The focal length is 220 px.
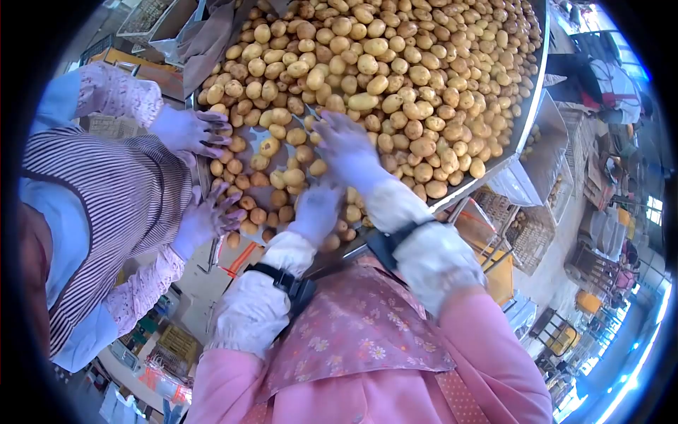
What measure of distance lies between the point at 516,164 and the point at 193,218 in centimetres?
86.6

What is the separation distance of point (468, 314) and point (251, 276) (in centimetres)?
31.0

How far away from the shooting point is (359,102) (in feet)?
1.29

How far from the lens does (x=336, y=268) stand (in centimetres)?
51.7

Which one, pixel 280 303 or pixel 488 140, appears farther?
pixel 488 140

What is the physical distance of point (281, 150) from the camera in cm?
47.7

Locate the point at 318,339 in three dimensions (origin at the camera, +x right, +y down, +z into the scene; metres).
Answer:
(-0.036, 0.140, 0.236)

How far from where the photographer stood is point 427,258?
0.960 ft

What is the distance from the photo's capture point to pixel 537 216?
98.2 centimetres

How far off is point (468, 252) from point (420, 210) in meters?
0.10

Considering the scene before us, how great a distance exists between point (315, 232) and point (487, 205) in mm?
1038

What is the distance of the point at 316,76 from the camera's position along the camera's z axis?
350mm

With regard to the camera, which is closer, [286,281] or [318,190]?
[286,281]

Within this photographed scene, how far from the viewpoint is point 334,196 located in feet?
1.47

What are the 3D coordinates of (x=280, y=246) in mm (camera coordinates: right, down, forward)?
(-114, 38, 351)

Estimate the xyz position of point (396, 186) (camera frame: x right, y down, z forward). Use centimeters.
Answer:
(7.5, -6.0, 33.4)

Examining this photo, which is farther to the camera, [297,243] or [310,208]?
[310,208]

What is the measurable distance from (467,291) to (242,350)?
30.4 cm

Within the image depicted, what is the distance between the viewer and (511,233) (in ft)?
3.90

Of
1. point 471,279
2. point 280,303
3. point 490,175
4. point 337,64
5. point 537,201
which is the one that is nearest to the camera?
point 471,279

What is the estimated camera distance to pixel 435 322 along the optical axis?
0.894ft

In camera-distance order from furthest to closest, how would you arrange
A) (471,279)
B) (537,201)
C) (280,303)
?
(537,201), (280,303), (471,279)

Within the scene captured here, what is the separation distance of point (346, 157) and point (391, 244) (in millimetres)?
161
